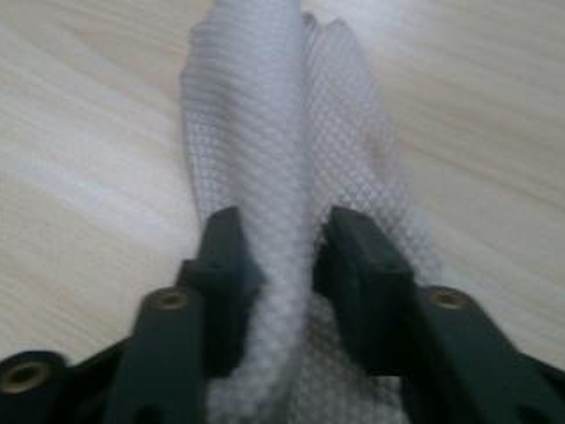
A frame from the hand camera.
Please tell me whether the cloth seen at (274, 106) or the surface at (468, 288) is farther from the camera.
the surface at (468, 288)
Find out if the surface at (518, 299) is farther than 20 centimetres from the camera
no
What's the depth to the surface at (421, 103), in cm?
14.3 centimetres
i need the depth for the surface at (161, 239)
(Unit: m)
0.117 metres
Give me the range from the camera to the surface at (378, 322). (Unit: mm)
70 millimetres
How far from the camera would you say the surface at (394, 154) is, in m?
0.116 metres
